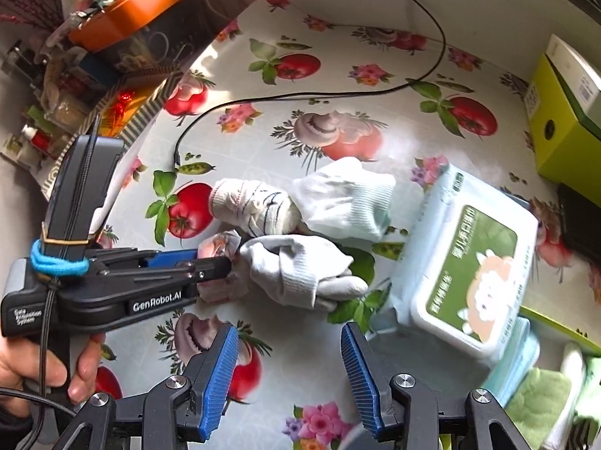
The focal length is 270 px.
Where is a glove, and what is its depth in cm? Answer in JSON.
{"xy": [303, 271], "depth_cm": 17.8}
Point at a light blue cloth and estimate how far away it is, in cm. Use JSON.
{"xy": [497, 383], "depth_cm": 13.6}
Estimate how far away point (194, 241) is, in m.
0.266
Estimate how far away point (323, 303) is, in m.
0.184
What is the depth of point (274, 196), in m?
0.214
